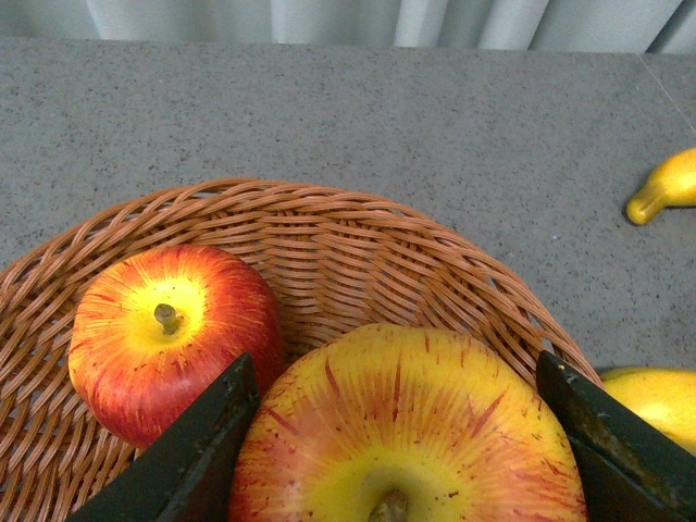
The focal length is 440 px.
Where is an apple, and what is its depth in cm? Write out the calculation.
Position in the image: (401, 435)
Edge pixels: (255, 423), (558, 423)
Span in pixels = 558 - 255 = 303 px
True span ~ 5.5 cm
Depth = focal length * true span / span in pixels = 440 * 5.5 / 303 = 8.0 cm
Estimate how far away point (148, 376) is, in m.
0.12
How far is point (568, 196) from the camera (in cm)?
29.7
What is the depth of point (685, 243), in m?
0.28
